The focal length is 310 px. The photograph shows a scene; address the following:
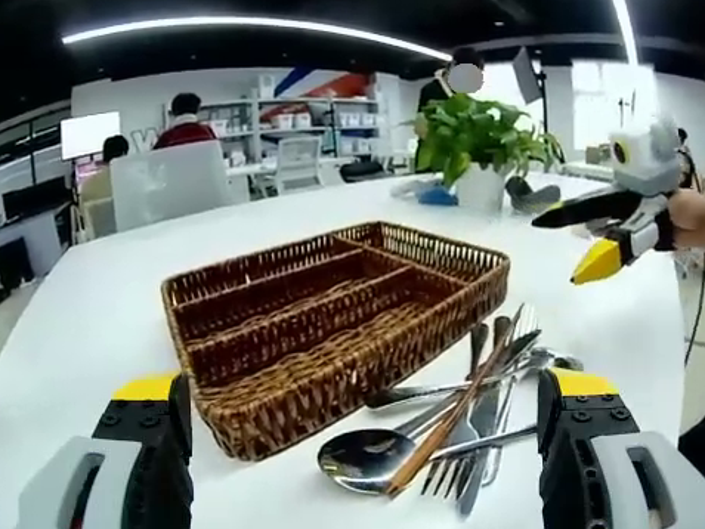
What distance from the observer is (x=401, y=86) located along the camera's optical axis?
4573 mm

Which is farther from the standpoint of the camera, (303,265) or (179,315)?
(303,265)

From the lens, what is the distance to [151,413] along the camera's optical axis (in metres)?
0.072

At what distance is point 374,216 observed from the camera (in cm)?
74.4

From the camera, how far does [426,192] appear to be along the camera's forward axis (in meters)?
0.846

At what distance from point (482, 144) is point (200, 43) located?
399.2 cm

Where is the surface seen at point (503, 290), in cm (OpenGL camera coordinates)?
(17.0, -3.1, -32.6)

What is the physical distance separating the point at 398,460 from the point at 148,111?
14.623 feet

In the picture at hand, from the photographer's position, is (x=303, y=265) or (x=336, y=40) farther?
(x=336, y=40)

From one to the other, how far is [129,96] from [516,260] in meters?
4.528

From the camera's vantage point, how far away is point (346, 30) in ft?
9.920

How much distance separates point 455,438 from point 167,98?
176.26 inches

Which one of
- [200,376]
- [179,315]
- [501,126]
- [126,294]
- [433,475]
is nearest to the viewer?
[433,475]

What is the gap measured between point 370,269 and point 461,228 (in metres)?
0.315

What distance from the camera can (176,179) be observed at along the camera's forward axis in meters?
0.968

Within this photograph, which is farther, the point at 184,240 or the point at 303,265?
the point at 184,240

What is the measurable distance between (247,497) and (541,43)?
519.2 cm

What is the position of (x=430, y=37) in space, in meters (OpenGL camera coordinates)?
(1.086, 3.079, -3.369)

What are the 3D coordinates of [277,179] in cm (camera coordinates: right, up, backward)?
(-60.0, 67.0, -238.0)

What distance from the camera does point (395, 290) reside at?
0.330 meters

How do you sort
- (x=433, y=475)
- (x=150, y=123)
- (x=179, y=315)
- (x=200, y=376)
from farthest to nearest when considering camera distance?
(x=150, y=123) → (x=179, y=315) → (x=200, y=376) → (x=433, y=475)

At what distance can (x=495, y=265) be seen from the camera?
350mm

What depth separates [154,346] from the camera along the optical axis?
0.941 ft
